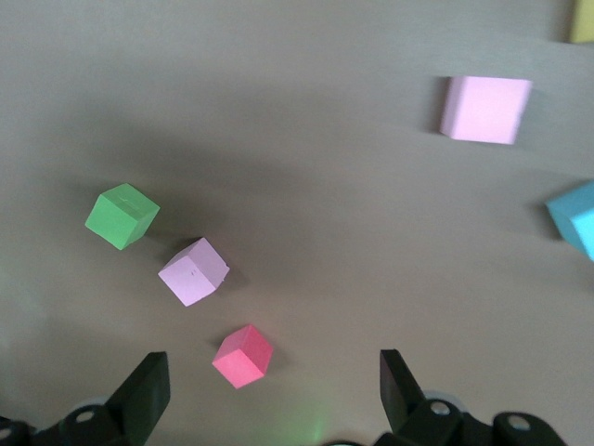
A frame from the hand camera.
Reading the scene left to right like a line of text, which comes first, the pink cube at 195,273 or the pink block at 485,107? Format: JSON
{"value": "the pink cube"}

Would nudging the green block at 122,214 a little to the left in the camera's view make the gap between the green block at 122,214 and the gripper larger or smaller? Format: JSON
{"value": "larger"}

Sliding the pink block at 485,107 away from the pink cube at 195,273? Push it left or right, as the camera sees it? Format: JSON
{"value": "right"}

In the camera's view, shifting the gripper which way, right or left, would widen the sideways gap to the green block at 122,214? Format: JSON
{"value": "right"}

